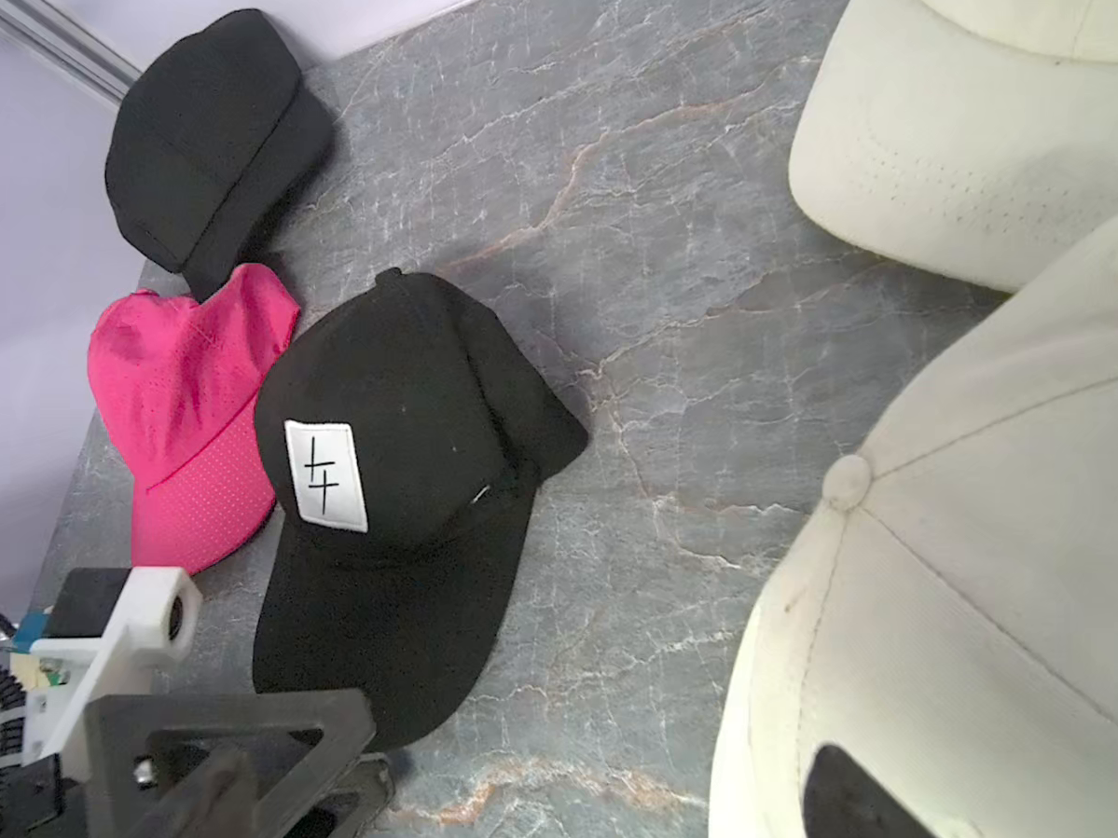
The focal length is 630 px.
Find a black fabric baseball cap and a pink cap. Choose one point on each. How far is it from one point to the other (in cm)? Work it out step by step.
Black fabric baseball cap: at (415, 432), depth ≈ 27.6 cm
Pink cap: at (178, 355), depth ≈ 40.1 cm
Gap across the image ≈ 17.9 cm
Depth gap = 40.1 - 27.6 = 12.5 cm
Total distance = √(gap across the image² + depth gap²) = √(17.9² + 12.5²) = 21.8 cm
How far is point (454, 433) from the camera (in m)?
0.269
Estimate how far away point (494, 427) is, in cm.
27.1
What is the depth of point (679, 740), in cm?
23.2
